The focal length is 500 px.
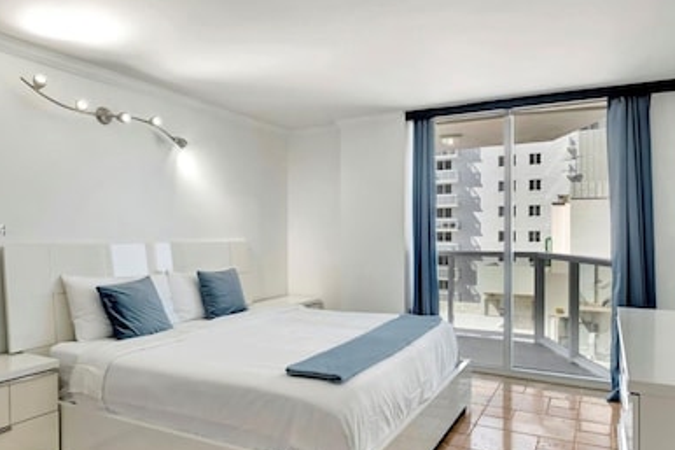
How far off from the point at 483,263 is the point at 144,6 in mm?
3670

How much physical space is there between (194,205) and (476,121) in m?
2.78

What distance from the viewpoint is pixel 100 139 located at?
3.65 m

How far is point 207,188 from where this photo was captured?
4.63m

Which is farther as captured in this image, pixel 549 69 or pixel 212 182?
pixel 212 182

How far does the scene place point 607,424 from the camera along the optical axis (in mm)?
3446

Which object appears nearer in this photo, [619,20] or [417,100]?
[619,20]

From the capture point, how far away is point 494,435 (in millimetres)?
3283

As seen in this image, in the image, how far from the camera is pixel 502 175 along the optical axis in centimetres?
467

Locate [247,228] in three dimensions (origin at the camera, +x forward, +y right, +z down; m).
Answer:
(5.10, -0.92, 0.04)

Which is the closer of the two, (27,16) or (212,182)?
(27,16)

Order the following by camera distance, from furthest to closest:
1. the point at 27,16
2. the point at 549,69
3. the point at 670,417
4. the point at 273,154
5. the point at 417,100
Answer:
the point at 273,154 > the point at 417,100 > the point at 549,69 > the point at 27,16 > the point at 670,417

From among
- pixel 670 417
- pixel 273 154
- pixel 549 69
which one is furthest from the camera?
pixel 273 154

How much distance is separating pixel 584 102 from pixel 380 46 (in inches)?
84.8

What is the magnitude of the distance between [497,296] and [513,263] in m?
0.38

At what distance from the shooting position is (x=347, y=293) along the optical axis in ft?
17.2

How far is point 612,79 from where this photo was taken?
152 inches

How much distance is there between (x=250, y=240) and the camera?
16.9 ft

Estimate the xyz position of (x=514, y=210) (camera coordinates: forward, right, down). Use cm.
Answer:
(465, 167, -13)

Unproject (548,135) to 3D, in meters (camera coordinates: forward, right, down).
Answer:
(4.55, 1.93, -0.81)

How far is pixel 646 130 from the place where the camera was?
12.9 ft

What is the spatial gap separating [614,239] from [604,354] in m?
1.08

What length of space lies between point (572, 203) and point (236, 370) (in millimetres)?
3353
